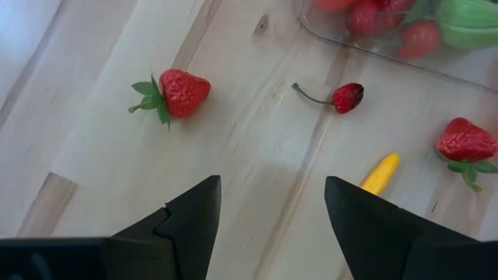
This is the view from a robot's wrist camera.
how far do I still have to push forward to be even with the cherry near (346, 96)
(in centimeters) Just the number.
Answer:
7.9
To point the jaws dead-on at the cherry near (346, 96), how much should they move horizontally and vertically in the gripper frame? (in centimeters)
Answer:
right by 5.6, up by 2.5
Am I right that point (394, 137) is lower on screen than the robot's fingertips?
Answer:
no
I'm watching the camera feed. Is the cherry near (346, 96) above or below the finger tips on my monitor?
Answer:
above
